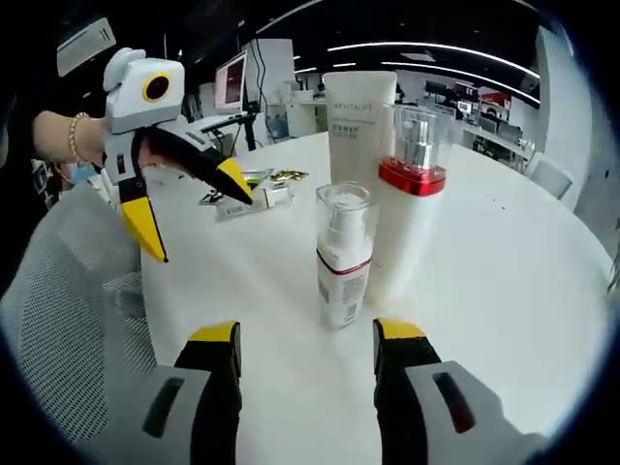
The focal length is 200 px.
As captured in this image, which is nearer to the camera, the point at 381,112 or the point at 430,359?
the point at 430,359

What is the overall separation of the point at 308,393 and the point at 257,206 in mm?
276

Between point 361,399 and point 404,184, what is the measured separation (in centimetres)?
15.5

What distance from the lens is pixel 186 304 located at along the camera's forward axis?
0.190m

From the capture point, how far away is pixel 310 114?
3328 mm

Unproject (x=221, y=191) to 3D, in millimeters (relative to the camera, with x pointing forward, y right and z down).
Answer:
(190, -86, -42)

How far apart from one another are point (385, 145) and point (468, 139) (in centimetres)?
386.6

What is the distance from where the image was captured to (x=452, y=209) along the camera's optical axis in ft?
0.975

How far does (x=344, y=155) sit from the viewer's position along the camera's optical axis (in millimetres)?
146

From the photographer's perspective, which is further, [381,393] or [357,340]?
[357,340]

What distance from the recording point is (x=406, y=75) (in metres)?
3.749

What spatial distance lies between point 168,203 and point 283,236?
325 mm

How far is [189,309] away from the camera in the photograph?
18.5cm

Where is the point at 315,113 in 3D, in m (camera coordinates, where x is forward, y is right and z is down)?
(3.351, 0.149, -2.222)

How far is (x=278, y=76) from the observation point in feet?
11.410

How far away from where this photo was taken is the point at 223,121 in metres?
0.579

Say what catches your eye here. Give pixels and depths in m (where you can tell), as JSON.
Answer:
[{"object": "white tube", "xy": [359, 121], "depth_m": 0.123}, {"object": "clear cap", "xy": [346, 215]}, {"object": "grey mesh chair", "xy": [69, 300]}, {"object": "red collar", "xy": [413, 178], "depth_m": 0.101}]

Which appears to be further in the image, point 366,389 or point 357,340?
point 357,340
